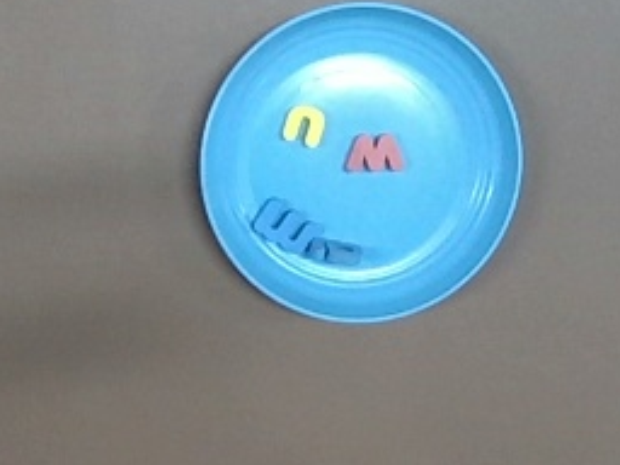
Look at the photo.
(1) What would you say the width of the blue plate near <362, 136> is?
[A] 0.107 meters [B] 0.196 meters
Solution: B
